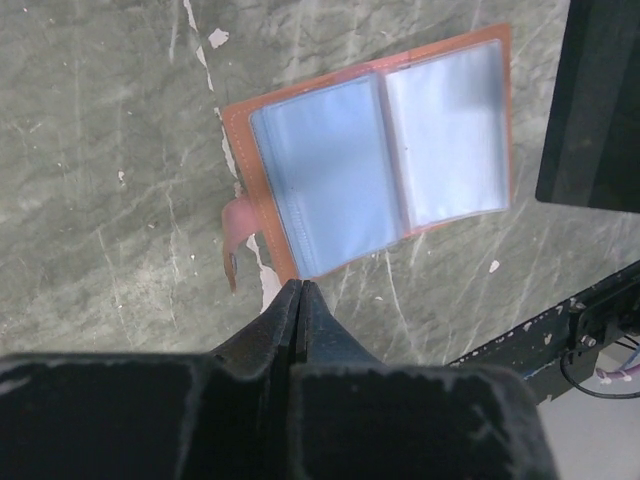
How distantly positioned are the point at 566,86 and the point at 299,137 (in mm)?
110

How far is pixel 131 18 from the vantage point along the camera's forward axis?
153 millimetres

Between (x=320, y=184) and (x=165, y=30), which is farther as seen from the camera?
(x=320, y=184)

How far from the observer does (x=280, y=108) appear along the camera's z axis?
183 millimetres

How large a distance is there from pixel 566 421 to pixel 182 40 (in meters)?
0.53

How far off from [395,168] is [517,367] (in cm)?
25.5

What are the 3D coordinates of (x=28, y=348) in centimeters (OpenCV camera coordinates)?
(-13.4, 4.9, 17.9)

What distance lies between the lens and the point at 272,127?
0.605 ft

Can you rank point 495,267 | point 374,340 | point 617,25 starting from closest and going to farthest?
point 617,25, point 374,340, point 495,267

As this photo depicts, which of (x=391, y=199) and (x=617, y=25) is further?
(x=391, y=199)

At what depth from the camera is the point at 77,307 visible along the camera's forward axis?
18.1cm

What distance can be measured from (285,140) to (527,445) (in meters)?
0.17

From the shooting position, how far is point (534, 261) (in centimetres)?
31.8

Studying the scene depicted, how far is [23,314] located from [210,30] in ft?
0.49

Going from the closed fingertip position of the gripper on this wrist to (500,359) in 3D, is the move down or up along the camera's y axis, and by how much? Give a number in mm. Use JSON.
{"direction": "down", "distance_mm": 84}

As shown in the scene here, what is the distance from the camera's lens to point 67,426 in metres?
0.03

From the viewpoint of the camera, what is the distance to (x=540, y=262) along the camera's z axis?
1.055 ft

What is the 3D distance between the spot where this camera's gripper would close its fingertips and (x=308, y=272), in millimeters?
71

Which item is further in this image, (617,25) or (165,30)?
(165,30)

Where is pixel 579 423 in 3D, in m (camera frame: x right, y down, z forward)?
(0.310, 0.215, 0.460)

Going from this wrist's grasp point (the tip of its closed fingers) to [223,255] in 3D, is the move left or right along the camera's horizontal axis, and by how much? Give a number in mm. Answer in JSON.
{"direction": "left", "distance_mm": 51}

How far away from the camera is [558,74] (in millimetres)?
133

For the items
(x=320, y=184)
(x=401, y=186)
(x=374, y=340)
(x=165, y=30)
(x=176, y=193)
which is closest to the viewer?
(x=165, y=30)

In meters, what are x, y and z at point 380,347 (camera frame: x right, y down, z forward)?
(0.043, 0.074, 0.275)

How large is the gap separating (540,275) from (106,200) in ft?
1.06

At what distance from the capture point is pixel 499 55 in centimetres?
22.3

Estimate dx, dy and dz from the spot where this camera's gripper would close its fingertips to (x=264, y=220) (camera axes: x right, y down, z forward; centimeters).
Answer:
(-2.9, -3.0, 5.4)
